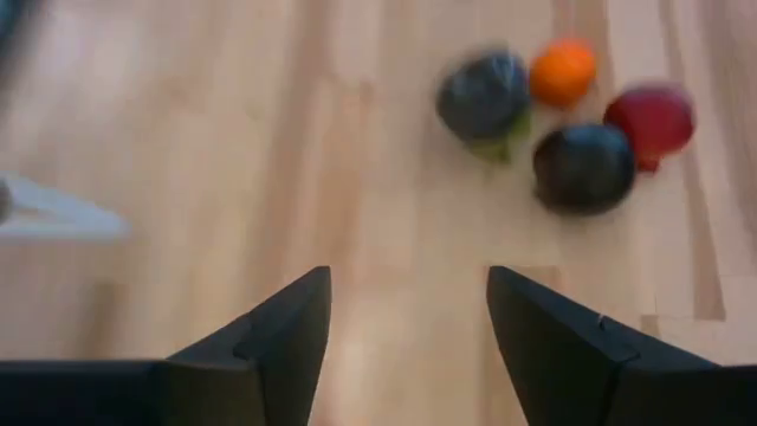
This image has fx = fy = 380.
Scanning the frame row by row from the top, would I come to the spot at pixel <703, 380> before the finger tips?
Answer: No.
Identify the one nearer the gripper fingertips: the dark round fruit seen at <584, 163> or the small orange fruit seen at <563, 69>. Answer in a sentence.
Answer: The hand is nearer to either the dark round fruit seen at <584, 163> or the small orange fruit seen at <563, 69>, and that one is the dark round fruit.
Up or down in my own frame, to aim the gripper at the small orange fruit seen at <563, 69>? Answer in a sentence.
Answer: In the end effector's frame, pointing straight at the small orange fruit seen at <563, 69> requires the gripper to move up.
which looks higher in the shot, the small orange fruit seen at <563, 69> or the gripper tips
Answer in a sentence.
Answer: In the shot, the small orange fruit seen at <563, 69> appears higher than the gripper tips.
